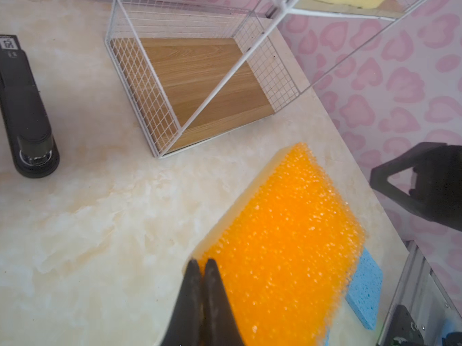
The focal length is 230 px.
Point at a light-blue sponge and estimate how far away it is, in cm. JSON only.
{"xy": [364, 291], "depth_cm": 42.1}
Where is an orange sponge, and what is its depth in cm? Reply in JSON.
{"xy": [285, 243], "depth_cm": 11.6}
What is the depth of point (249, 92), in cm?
47.9
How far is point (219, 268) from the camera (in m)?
0.09
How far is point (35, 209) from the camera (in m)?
0.24
